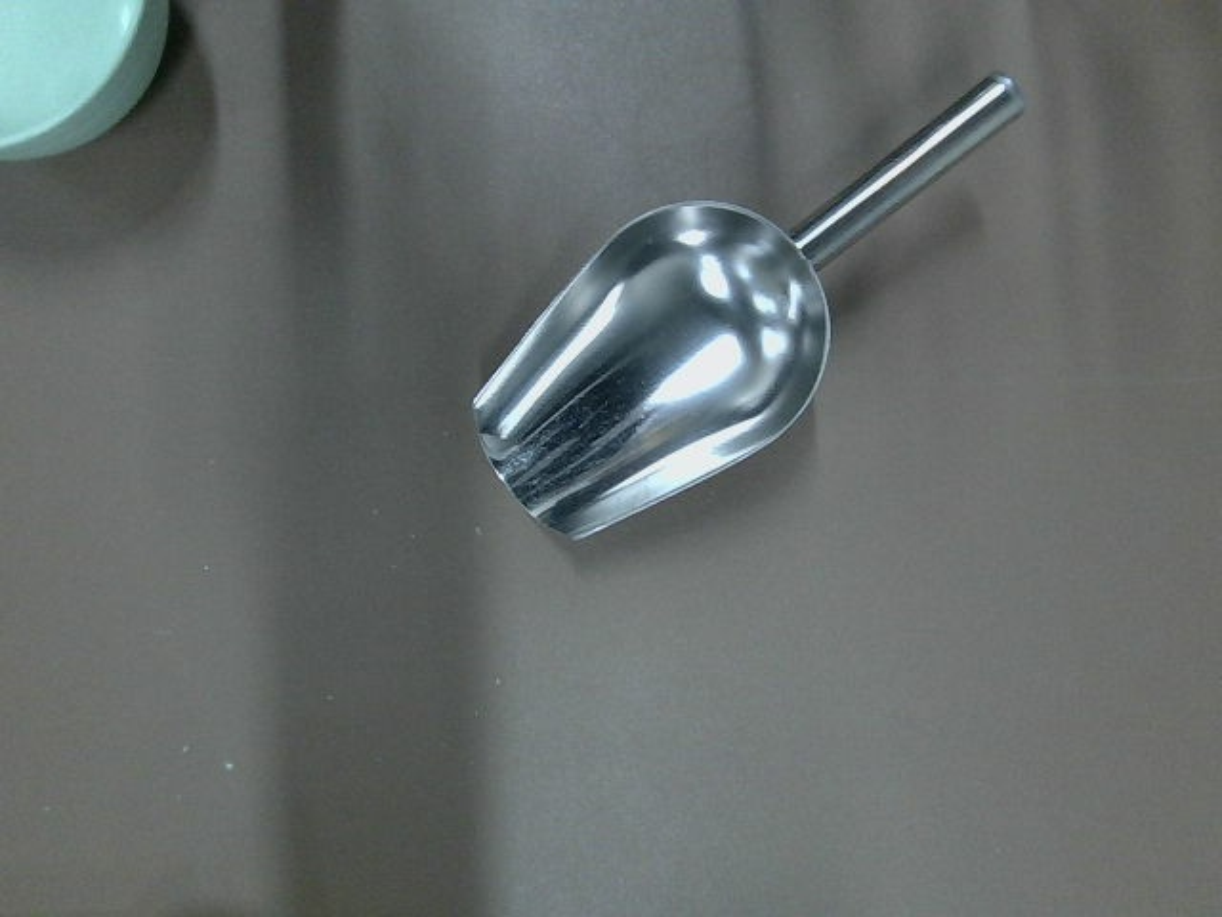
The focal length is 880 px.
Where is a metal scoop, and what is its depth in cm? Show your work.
Location: (659, 373)
Edges: (677, 204), (828, 356)
Size in pixels = √((828 − 677)² + (356 − 204)²) = 214 px
Actual size ≈ 7.9 cm
Distance from the camera = focal length × actual size / size in pixels = 880 × 7.9 / 214 = 32.5 cm
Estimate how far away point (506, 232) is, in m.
0.370
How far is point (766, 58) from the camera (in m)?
0.370
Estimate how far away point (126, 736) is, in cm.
36.9
